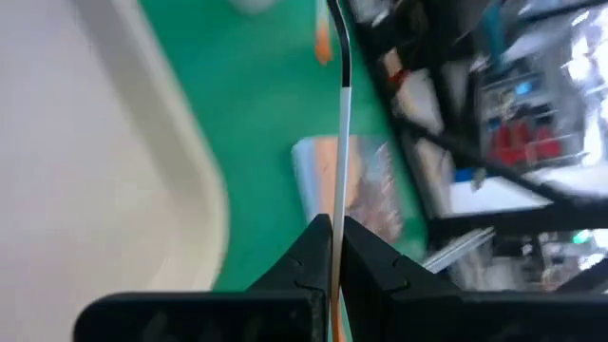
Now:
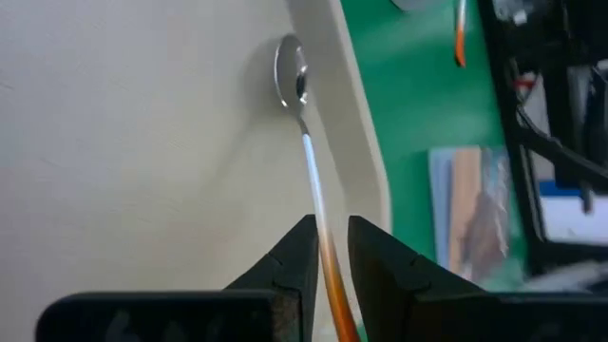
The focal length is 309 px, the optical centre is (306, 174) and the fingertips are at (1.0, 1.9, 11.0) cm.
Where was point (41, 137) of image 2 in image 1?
out of view
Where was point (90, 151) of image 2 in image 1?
out of view
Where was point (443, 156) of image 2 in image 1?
[310, 145]
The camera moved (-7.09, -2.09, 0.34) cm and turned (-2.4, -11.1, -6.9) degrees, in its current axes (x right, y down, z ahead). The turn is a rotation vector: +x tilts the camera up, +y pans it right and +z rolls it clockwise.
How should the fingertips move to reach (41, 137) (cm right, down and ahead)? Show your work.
Same point in image 1: out of view, so can't triangulate
Depth ≈ 9.4 cm
Right of the camera ≈ -8.2 cm
Down from the camera ≈ -1.2 cm
Offset = (right, down, depth) − fingertips = (-8.2, -1.2, 9.4) − (1.0, 1.9, 11.0) = (-9.2, -3.1, -1.6) cm
Would the fingertips close on that exact spot? no
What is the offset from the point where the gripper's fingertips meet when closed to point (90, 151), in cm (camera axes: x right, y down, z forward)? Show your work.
Same point in image 1: out of view, so can't triangulate
Depth ≈ 10.6 cm
Right of the camera = (x − centre x) × depth ÷ focal length = (90 − 306) × 10.6 ÷ 309 = -7.4 cm
Down from the camera = (y − centre y) × depth ÷ focal length = (151 − 174) × 10.6 ÷ 309 = -0.8 cm
Offset = (right, down, depth) − fingertips = (-7.4, -0.8, 10.6) − (1.0, 1.9, 11.0) = (-8.4, -2.7, -0.4) cm
Would the fingertips close on that exact spot? no
